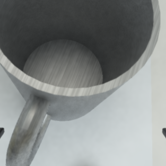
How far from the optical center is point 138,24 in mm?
119

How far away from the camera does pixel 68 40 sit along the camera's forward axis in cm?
21.2

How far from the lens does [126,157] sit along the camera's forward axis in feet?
0.653

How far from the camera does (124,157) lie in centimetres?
19.9

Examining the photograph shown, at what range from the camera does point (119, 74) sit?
0.140 m

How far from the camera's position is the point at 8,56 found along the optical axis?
13.2cm

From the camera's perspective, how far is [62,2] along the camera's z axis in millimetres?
154

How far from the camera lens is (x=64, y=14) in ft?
0.555

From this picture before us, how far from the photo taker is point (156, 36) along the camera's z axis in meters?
0.099
